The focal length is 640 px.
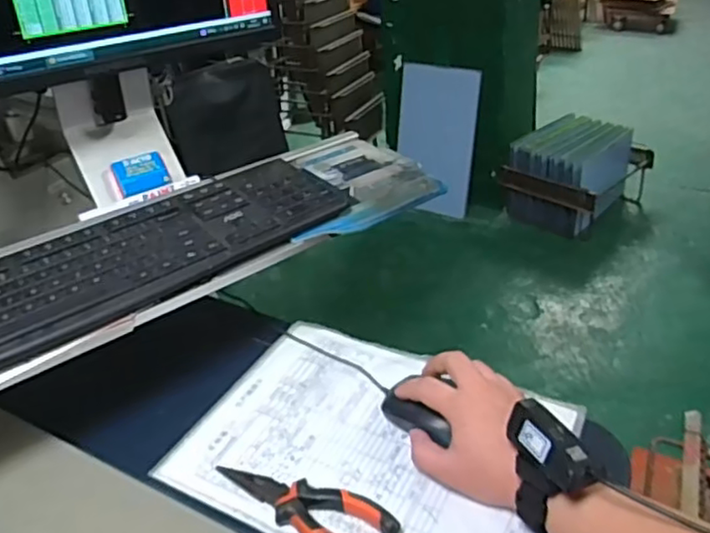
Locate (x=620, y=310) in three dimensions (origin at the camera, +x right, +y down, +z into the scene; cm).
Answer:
(86.7, 13.1, 209.4)

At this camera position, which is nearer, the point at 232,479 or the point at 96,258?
the point at 232,479

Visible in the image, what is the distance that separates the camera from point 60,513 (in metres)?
0.528

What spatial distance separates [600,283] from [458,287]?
0.504m

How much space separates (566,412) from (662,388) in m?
1.374

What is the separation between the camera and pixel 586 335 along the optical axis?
79.88 inches

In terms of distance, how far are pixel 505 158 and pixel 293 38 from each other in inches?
40.48

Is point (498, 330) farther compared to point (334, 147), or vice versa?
point (498, 330)

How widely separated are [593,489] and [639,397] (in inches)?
57.44

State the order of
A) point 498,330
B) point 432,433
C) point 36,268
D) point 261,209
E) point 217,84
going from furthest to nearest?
point 217,84
point 498,330
point 261,209
point 36,268
point 432,433

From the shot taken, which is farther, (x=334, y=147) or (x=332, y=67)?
(x=332, y=67)

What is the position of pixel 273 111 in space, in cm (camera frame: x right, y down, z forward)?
(-35.1, -67.7, 271.4)

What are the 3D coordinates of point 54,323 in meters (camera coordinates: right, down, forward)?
(-0.250, 0.044, 0.558)

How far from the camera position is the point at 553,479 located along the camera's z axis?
0.450 meters

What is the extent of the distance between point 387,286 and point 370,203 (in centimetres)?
154.1

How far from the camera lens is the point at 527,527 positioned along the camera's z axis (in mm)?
498

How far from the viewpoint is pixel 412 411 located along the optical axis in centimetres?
56.6

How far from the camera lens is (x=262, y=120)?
2713 millimetres

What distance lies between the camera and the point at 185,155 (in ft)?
8.163

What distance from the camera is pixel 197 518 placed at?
51.3 centimetres

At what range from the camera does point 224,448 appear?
1.928 ft

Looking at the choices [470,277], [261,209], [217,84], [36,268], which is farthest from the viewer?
[217,84]

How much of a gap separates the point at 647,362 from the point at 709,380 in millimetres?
166
